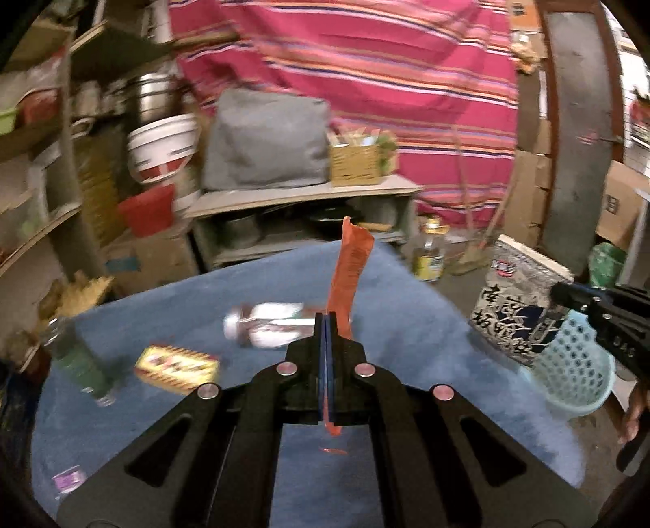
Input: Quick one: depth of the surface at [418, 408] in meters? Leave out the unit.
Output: 0.065
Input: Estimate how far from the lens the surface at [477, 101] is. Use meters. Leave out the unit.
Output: 1.018
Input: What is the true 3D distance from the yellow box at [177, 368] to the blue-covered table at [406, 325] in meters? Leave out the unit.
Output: 0.307
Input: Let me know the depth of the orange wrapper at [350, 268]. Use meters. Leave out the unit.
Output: 0.122
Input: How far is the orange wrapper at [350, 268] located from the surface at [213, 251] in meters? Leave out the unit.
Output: 0.813
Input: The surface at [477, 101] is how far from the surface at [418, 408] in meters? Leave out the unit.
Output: 1.580
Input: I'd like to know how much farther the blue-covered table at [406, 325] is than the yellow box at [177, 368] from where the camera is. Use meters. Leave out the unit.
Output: 0.068
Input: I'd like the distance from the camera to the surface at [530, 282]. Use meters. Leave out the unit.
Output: 0.170
